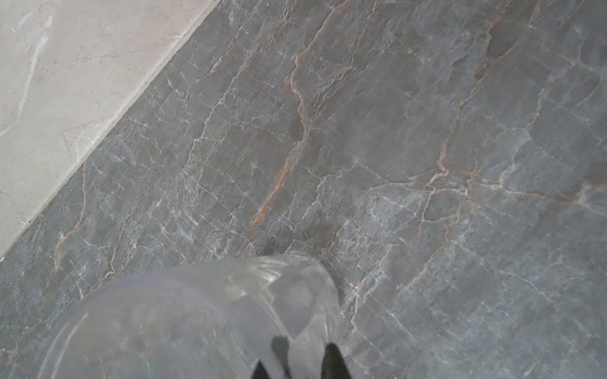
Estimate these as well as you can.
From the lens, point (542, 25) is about 17.6 centimeters away.
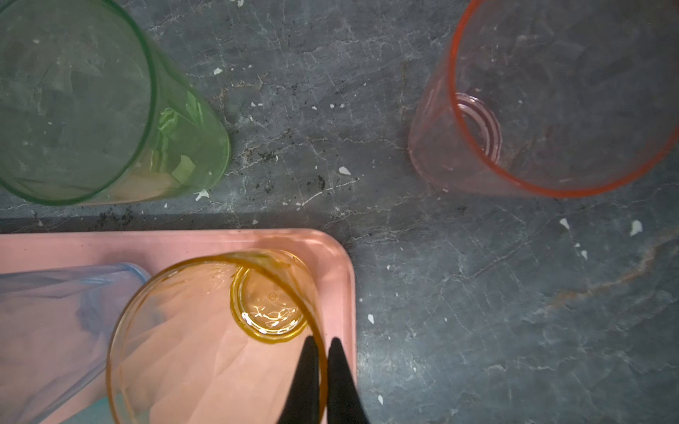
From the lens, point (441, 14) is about 17.5 centimeters away.
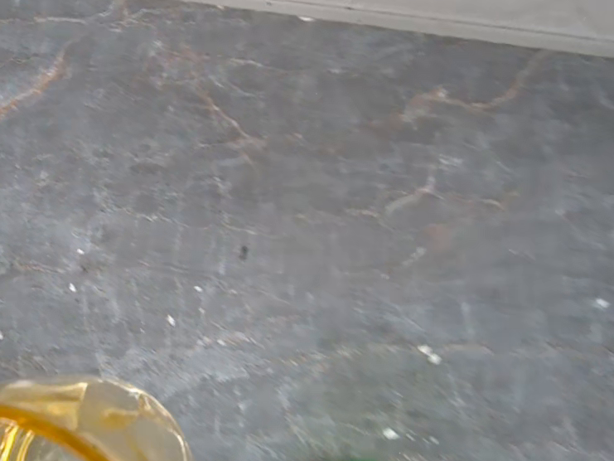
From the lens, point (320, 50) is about 42.4 centimeters away.
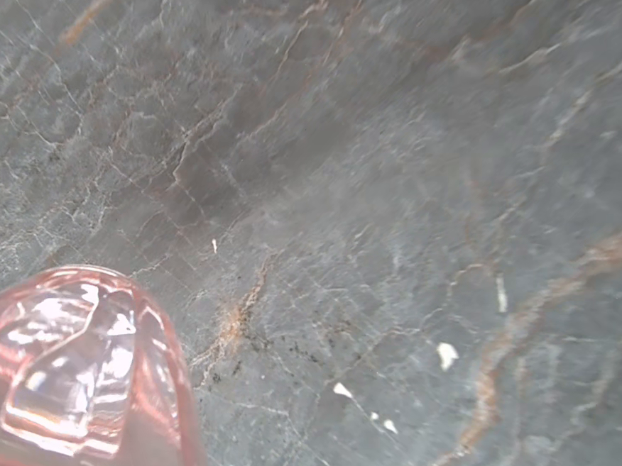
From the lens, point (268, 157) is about 23.3 centimeters away.
